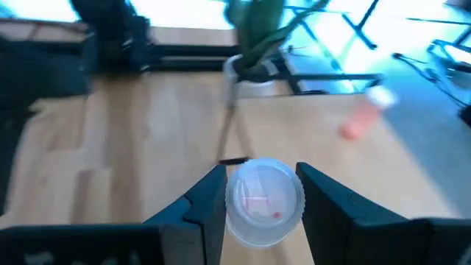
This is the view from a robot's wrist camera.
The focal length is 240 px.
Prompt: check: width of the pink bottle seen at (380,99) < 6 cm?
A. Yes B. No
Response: A.

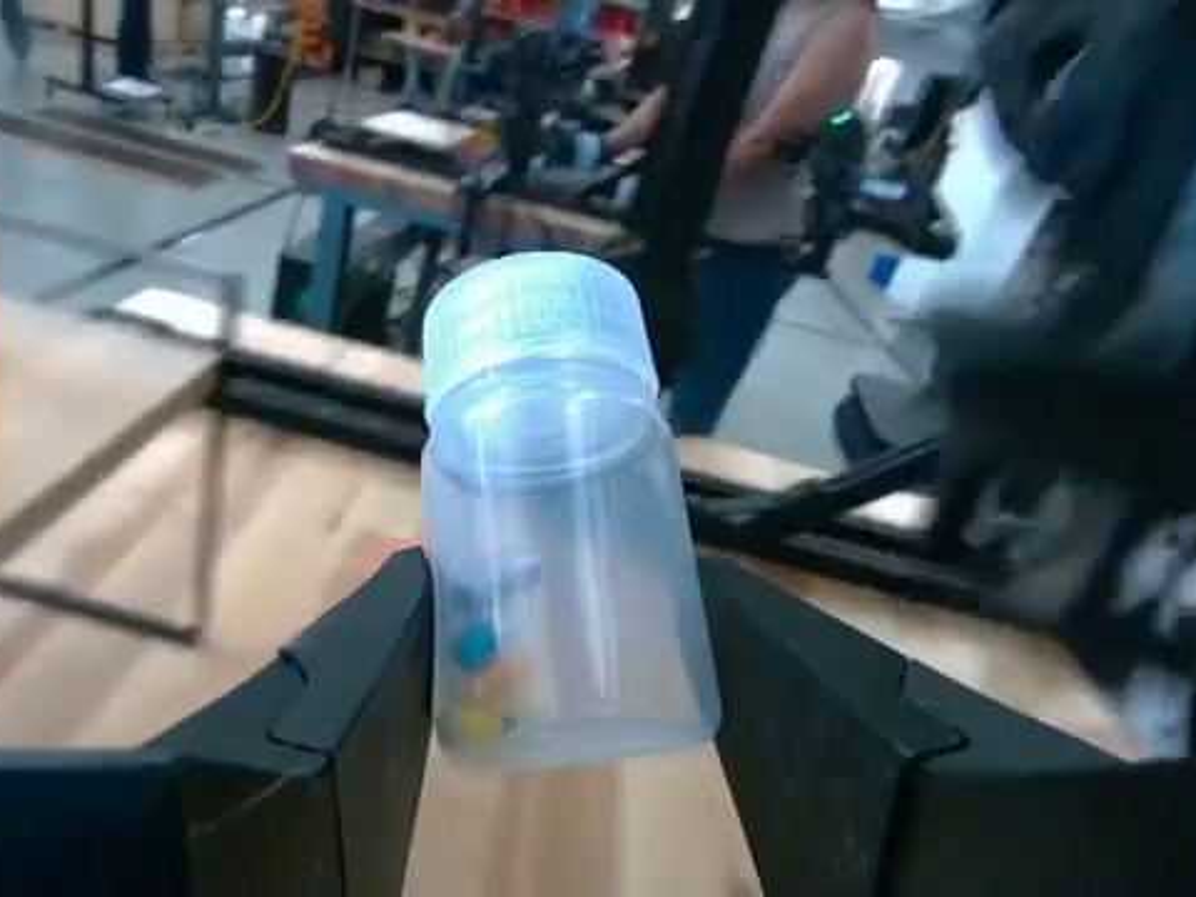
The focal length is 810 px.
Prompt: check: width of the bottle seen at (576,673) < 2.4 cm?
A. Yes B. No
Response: B.

